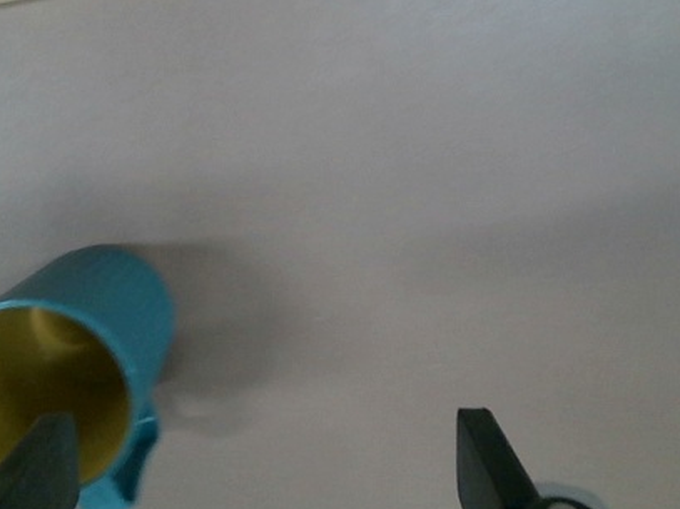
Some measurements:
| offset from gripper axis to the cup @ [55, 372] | left: 0.114 meters / down: 0.052 meters |
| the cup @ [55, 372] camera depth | 0.321 meters |
